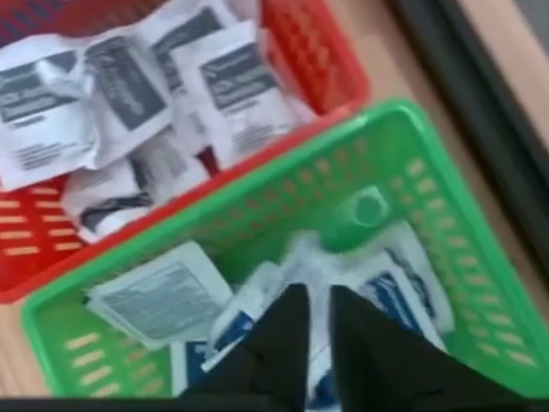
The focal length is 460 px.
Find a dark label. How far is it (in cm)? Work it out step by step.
Position in the image: (238, 75)
Endpoints: (209, 88), (265, 64)
Apparent size = √((265 - 209)² + (88 - 64)²) = 61 px
Actual size ≈ 2.6 cm
Distance from the camera = focal length × actual size / apparent size = 460 × 2.6 / 61 = 19.6 cm
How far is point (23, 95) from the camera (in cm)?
18.7
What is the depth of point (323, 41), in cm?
15.6
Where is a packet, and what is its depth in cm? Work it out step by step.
Position in the image: (163, 302)
Endpoints: (116, 327), (221, 276)
Apparent size = √((221 - 116)² + (327 - 276)²) = 117 px
Actual size ≈ 4.7 cm
Distance from the camera = focal length × actual size / apparent size = 460 × 4.7 / 117 = 18.5 cm
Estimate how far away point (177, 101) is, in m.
0.20
